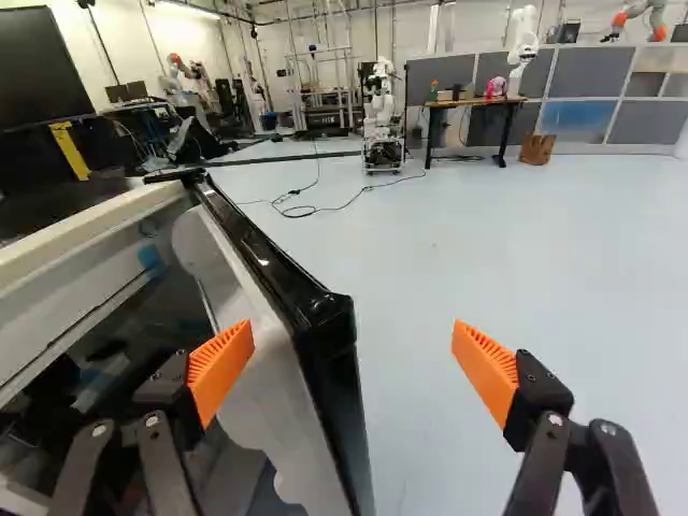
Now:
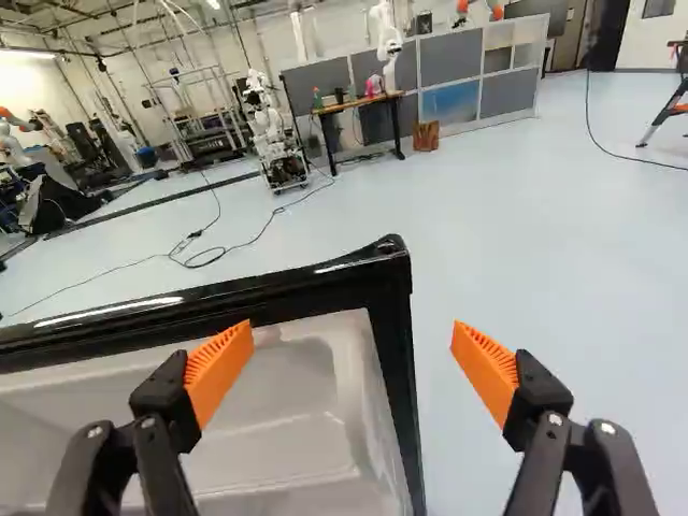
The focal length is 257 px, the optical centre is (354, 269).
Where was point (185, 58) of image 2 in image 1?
[323, 36]
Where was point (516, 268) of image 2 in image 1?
[586, 296]
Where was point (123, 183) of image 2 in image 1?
[247, 138]
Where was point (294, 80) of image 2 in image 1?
[416, 70]
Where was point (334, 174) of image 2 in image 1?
[427, 167]
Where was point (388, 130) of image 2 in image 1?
[496, 135]
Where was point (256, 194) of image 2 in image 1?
[352, 170]
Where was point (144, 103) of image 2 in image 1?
[279, 72]
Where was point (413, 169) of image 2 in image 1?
[511, 178]
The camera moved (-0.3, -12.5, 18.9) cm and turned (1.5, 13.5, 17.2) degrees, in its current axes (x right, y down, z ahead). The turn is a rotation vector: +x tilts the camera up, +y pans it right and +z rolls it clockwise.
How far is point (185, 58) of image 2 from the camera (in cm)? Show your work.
Match in image 1: (323, 36)
Lens distortion: small
With the camera's turn undone = (323, 36) rotated by (-1.5, -13.5, -17.2) degrees = (187, 57)
Shift in x = 187 − 185 = 2 px, too small to triangulate
Estimated depth ≈ 599.2 cm
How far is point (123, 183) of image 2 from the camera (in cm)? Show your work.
Match in image 1: (247, 138)
Lens distortion: small
With the camera's turn undone = (247, 138) rotated by (-1.5, -13.5, -17.2) degrees = (129, 179)
Shift in x = 129 − 123 = 6 px, too small to triangulate
Estimated depth ≈ 569.0 cm
